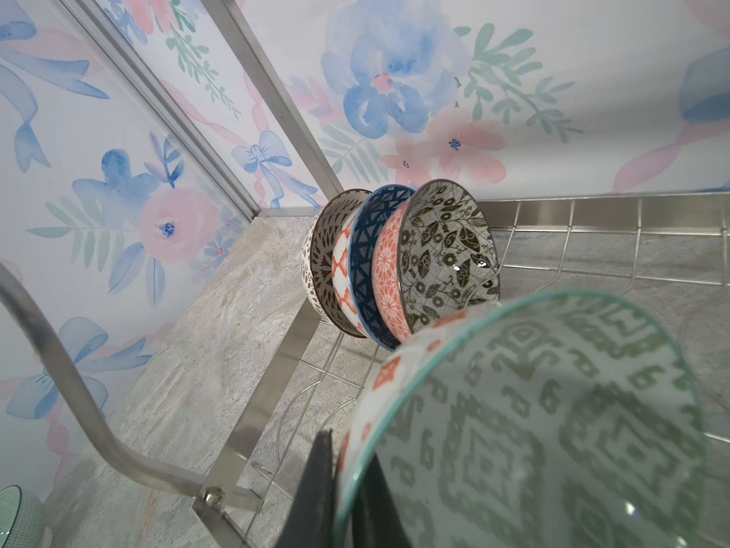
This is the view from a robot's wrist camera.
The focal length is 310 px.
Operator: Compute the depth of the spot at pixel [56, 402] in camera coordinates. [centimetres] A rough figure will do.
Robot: 43 centimetres
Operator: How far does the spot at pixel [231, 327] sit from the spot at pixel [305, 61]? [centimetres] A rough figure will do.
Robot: 33 centimetres
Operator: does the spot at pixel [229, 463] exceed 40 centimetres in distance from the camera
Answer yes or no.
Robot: No
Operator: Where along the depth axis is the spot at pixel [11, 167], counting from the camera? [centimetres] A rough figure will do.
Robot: 37 centimetres
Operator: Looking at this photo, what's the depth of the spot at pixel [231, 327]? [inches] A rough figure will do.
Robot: 17 inches
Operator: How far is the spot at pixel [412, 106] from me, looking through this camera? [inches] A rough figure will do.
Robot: 13 inches
